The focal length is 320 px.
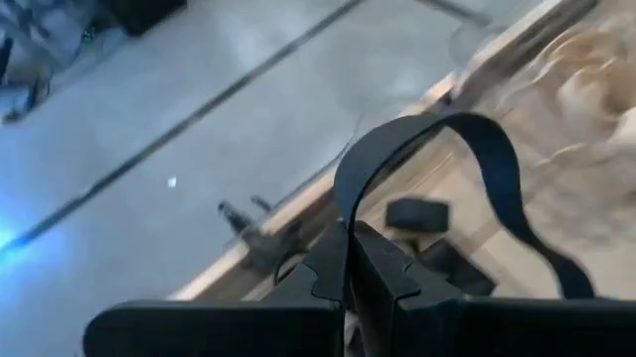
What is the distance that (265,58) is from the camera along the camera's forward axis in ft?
5.89

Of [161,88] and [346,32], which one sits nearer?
[346,32]

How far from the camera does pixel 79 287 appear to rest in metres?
1.39

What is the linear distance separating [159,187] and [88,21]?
169.3 cm

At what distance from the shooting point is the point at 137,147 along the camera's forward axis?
5.617ft

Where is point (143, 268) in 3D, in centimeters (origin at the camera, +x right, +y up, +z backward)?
(-74.7, -37.0, -135.3)

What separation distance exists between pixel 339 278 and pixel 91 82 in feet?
8.73

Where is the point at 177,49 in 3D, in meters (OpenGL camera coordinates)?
(-0.921, 0.854, -2.063)

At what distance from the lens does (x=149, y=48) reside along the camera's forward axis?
7.066ft

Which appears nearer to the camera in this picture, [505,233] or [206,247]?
[505,233]

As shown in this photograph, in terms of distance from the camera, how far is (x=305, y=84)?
1.61m

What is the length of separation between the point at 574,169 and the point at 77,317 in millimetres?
1722

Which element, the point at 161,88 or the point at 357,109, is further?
the point at 161,88

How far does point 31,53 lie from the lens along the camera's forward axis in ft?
7.50

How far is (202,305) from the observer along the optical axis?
35 millimetres

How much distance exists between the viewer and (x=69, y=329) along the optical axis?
1312 millimetres

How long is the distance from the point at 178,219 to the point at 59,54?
76.46 inches
